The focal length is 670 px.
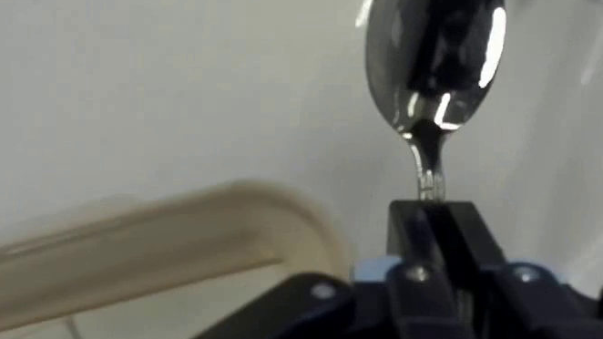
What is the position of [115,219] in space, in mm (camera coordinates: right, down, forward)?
(-55, 15, 199)

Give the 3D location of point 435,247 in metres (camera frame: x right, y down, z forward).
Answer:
(0.029, 0.017, 0.143)

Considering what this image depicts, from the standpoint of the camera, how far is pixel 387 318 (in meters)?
0.117

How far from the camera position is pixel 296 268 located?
0.234 metres

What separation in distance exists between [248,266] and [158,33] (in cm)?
9.1

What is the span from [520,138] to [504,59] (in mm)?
30

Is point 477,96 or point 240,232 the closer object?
point 477,96

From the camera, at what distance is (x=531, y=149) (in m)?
0.249

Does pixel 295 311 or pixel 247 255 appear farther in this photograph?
pixel 247 255

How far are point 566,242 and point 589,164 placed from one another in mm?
31

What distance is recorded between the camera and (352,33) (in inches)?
9.75

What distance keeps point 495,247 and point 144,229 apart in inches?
4.25

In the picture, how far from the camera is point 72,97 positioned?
24.6 cm

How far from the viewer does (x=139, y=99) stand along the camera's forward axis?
0.247 meters

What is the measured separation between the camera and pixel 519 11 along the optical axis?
24.6 cm

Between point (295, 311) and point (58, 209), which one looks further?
point (58, 209)

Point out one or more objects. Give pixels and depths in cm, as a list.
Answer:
- grey metal spoon (434, 23): 16.1 cm

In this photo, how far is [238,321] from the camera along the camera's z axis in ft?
0.365
